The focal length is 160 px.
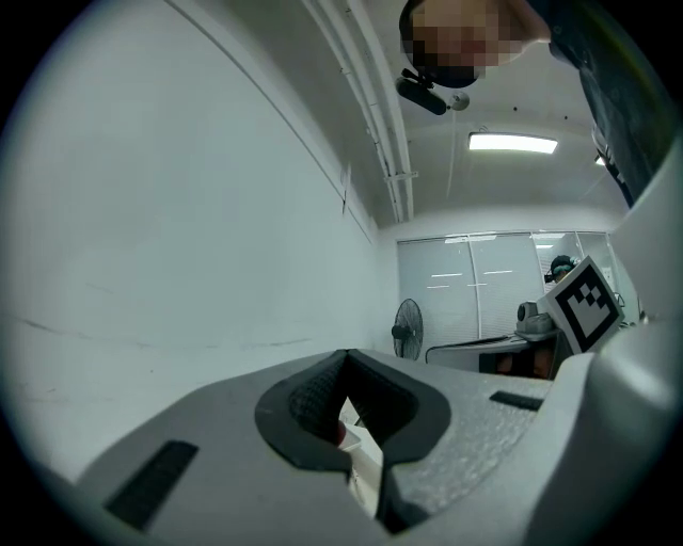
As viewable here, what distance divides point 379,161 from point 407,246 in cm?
149.5

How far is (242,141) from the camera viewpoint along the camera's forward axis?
46.7 cm

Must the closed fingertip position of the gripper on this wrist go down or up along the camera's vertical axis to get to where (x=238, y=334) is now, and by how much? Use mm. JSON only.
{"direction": "down", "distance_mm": 153}

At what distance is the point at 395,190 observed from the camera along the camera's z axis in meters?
1.827

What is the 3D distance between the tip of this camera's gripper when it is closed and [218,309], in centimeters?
49.3

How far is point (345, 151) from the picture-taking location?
1.500 m

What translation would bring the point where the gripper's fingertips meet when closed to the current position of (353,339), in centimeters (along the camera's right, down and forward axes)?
(8.8, 53.9, 124.4)

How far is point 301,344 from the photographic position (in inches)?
29.46

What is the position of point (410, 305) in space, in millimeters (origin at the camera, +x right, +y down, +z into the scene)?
(818, 403, 1853)

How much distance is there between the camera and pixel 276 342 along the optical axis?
0.610 meters

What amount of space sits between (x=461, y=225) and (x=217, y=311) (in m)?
2.877

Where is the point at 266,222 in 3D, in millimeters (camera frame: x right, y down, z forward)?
(-311, -204, 605)

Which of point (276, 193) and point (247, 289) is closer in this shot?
point (247, 289)

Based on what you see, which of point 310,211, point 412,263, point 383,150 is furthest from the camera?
point 412,263

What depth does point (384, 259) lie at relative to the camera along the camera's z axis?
7.930 ft

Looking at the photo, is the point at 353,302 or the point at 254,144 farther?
the point at 353,302

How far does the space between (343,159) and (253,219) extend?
1.331 metres

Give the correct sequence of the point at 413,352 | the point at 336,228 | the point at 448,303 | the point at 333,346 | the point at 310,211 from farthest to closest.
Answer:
1. the point at 448,303
2. the point at 413,352
3. the point at 336,228
4. the point at 333,346
5. the point at 310,211

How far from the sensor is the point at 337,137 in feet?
4.417

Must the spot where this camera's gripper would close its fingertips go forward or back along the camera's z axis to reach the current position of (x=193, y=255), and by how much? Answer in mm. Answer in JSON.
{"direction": "forward", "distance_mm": 244}

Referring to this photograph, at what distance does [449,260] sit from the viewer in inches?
81.13

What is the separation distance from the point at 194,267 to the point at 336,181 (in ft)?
3.974

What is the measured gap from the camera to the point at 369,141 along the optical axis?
7.031 feet

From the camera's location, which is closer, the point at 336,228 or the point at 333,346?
the point at 333,346

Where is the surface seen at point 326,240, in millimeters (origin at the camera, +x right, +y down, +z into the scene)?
(-110, -210, 1041)

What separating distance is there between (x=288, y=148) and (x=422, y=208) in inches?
92.83

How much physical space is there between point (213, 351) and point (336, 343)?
822 millimetres
